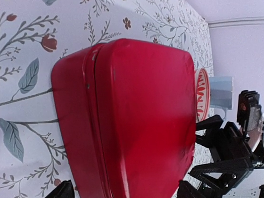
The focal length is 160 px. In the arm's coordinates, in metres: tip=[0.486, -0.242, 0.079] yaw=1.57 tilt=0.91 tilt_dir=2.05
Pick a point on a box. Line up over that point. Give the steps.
Box: pixel (130, 120)
Going straight down, the gripper lands at: (101, 178)
Error right in the image ≈ 0.013 m
Error up in the image ≈ 0.043 m
Image right, in the arm's axes = (cos(yaw), sin(yaw)) = (cos(1.57), sin(1.57)) = (0.001, 1.000)
Image up, in the arm's axes = (-sin(yaw), cos(yaw)) = (-1.000, 0.001)
Move = error right * image right + error up * image up = 0.013 * (0.001, 1.000) + 0.043 * (-1.000, 0.001) = (-0.043, 0.013) m
Target = tip + move = (0.486, -0.242) + (-0.043, 0.013) = (0.443, -0.229) m
Distance to move = sqrt((-0.043)^2 + 0.013^2) = 0.045 m
Lined up already (within 0.02 m)? 0.045 >= 0.02, so no
